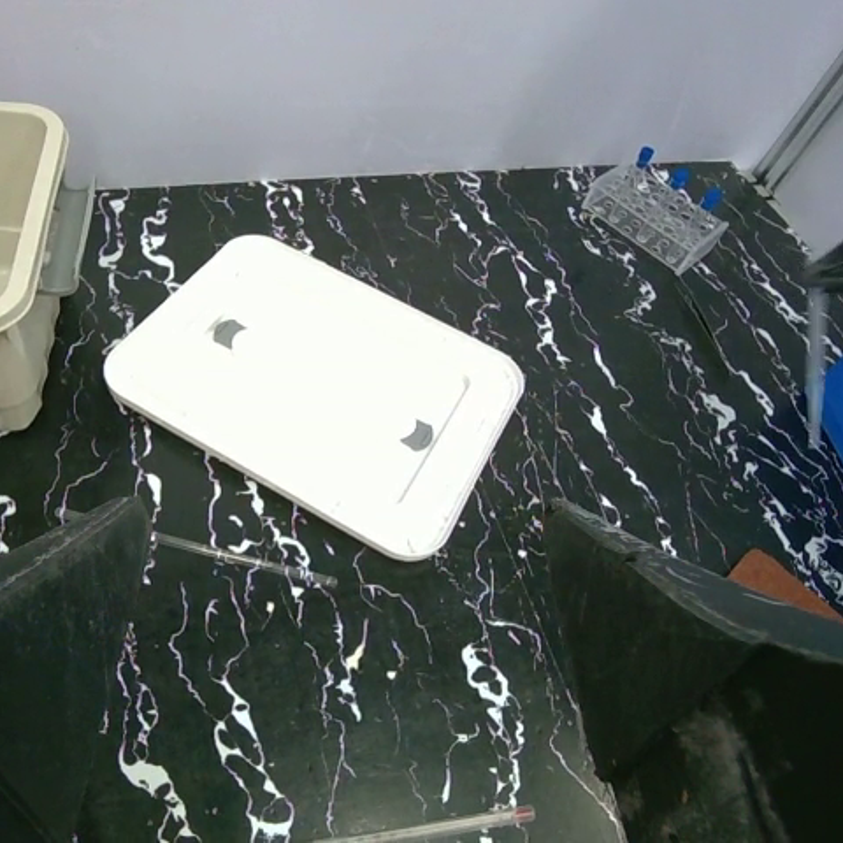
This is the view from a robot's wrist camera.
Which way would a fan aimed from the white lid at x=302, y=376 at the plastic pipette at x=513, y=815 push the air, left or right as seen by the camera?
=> Right.
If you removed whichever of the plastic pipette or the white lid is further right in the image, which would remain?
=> The white lid.
